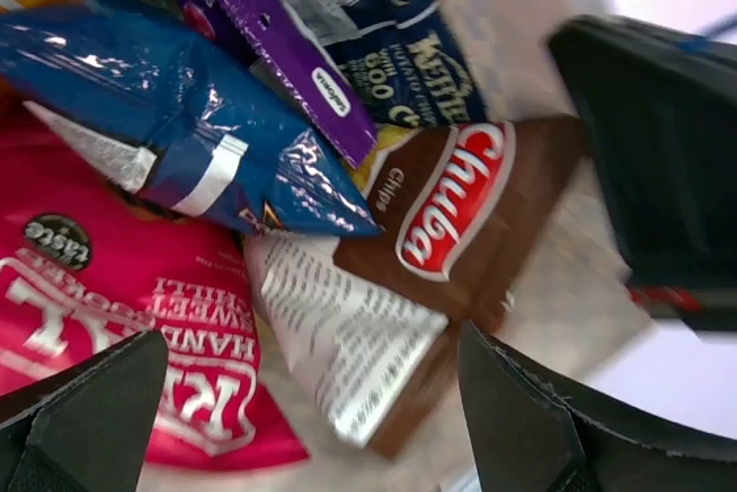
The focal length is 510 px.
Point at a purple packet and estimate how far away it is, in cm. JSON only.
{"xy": [279, 38], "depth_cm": 20.2}
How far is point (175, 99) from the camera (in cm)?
18.3
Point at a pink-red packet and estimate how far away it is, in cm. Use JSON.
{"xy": [34, 266], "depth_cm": 21.2}
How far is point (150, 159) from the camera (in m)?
0.189
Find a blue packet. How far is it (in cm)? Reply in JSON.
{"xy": [151, 102], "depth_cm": 17.9}
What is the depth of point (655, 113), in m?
0.146
